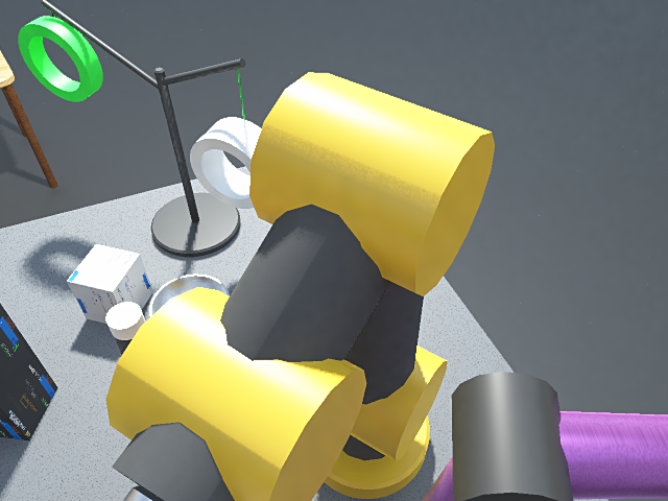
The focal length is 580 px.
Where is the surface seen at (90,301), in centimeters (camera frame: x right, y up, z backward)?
(-31.5, -6.6, -77.5)

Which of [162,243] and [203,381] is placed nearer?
[203,381]

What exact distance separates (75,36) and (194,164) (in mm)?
217

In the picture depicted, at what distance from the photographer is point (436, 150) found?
1.041ft

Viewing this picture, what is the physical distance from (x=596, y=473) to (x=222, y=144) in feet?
1.825

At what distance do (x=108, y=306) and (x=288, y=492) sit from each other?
1.696ft

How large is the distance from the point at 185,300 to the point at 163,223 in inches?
22.83

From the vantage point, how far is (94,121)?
2544mm

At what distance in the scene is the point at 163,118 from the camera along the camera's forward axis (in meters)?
2.562

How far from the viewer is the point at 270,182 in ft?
1.167

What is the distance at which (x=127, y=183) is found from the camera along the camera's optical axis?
7.449 ft

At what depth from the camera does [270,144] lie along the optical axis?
0.350 meters

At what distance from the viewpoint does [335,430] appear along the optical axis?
0.367 m

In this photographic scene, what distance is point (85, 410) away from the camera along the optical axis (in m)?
0.721

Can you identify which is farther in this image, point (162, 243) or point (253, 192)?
point (162, 243)

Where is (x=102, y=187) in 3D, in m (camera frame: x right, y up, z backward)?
(-0.869, 0.238, -2.254)

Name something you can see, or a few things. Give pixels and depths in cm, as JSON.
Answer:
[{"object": "box", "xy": [109, 281], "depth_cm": 75.4}]
